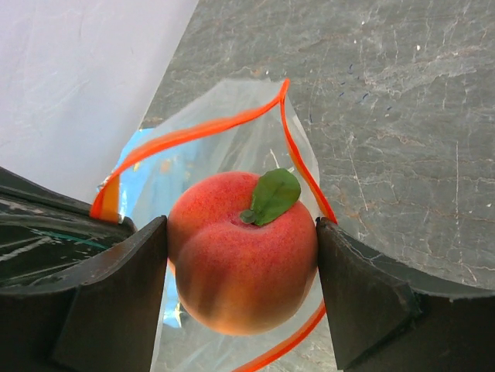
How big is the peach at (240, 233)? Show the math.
True span ≈ 7.0 cm
Endpoints: (231, 171), (255, 333)
Span in the image = √((255 − 231)² + (333 − 171)²) = 164 px
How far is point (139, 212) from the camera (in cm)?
49.9
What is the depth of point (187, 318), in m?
0.379
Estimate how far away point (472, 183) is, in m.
0.238
